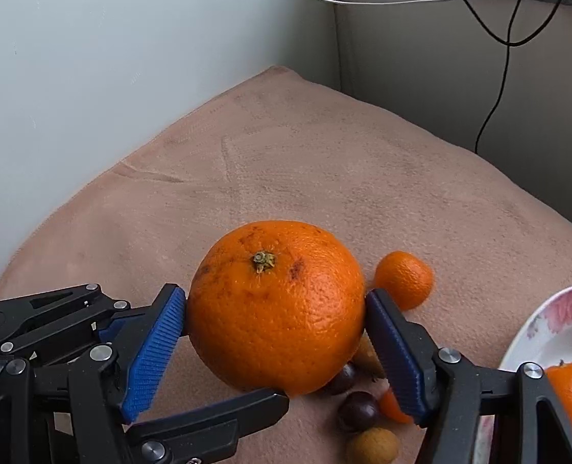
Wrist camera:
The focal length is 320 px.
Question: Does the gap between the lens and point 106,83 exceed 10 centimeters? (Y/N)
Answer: Y

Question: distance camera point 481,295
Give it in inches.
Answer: 7.2 inches

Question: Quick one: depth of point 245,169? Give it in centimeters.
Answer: 28.3 centimeters

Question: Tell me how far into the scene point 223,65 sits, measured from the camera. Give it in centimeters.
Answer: 33.5 centimeters

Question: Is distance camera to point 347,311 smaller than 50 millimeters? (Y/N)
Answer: N

